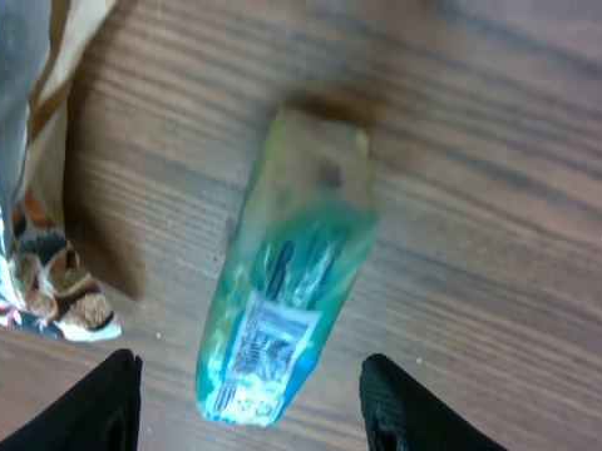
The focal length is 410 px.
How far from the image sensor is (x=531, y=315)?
138 millimetres

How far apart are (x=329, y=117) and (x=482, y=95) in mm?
39

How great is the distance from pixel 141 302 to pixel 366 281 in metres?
0.10

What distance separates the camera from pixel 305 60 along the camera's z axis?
0.11 metres

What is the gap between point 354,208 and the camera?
0.08m

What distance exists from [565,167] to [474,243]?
31mm

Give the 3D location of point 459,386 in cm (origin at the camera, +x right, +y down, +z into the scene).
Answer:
(5.9, 6.1, 15.9)

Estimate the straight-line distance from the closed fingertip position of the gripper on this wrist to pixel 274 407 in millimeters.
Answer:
20

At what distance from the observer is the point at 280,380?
103 mm

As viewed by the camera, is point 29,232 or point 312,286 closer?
point 312,286

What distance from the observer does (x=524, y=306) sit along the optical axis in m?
0.14

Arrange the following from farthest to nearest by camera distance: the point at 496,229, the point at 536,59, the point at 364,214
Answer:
the point at 496,229
the point at 536,59
the point at 364,214

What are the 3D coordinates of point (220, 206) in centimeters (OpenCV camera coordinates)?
(-2.8, -0.7, 13.9)

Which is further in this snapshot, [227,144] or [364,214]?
[227,144]

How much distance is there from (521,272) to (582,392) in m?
0.06

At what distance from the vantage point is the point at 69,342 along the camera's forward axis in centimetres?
19.8

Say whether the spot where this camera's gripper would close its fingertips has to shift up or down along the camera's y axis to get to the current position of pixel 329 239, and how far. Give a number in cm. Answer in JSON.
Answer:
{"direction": "up", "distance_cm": 3.2}

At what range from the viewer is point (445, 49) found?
0.10m

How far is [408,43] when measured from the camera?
105 mm

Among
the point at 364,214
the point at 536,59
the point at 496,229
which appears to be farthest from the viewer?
the point at 496,229

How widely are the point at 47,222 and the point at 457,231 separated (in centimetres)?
13.1

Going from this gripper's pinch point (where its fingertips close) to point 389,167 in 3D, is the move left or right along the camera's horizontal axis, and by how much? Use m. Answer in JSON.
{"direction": "right", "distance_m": 0.035}

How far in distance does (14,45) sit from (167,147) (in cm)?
5.2

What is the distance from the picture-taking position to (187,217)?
0.14m

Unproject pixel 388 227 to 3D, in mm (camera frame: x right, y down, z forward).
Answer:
(27, 1, 132)

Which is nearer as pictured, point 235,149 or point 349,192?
point 349,192

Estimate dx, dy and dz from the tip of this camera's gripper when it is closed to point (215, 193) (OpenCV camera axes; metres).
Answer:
(-0.020, -0.045, 0.043)
